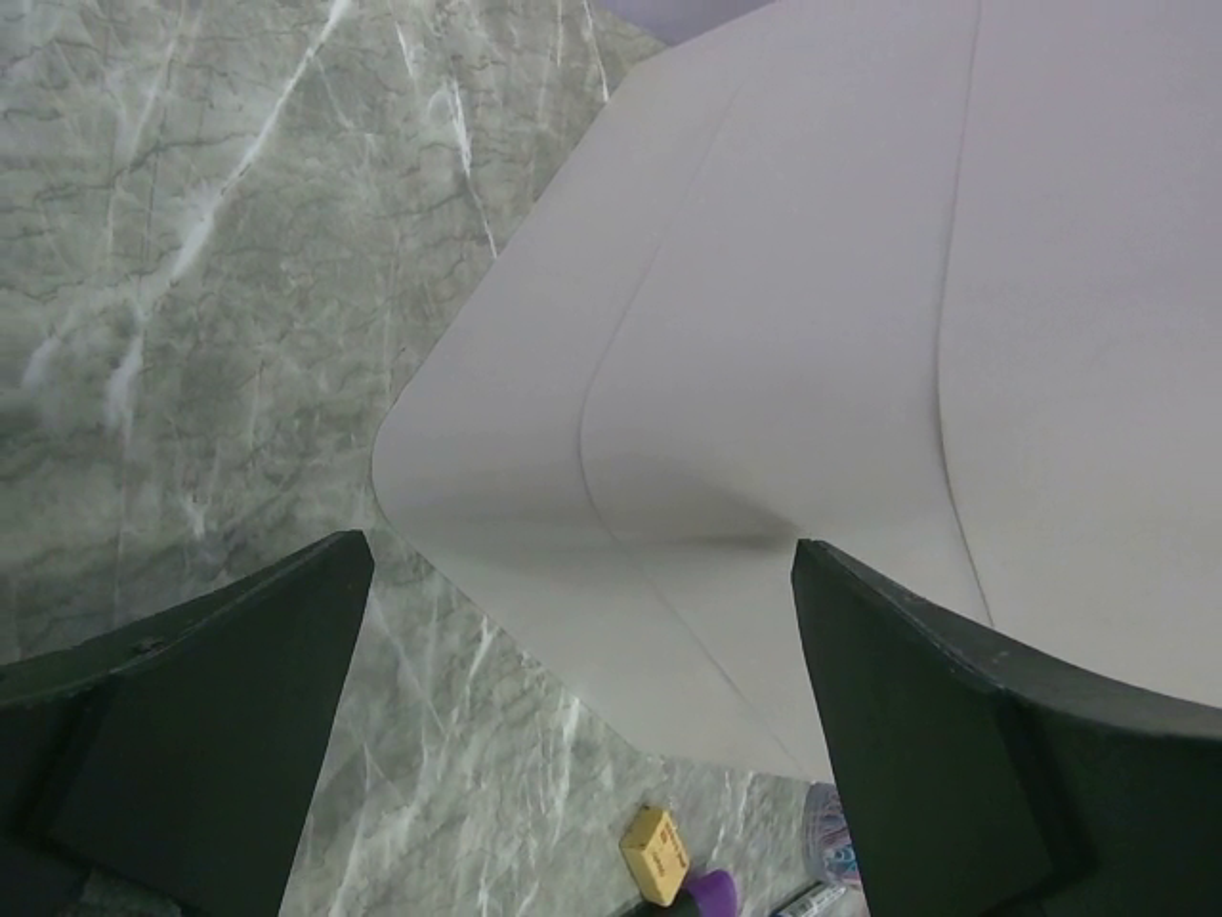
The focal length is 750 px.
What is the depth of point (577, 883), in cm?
27.5
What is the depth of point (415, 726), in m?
0.221
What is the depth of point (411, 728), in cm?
22.0
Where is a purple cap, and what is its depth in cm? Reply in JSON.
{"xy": [711, 889], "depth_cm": 32.6}
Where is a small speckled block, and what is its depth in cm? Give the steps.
Position in the image: (655, 851)
Endpoints: (628, 867), (683, 844)
Span in the image = sqrt((683 - 628)**2 + (867 - 844)**2) = 60 px
True span ~ 2.5 cm
Distance = focal length * true span / span in the image = 750 * 2.5 / 60 = 31.2 cm
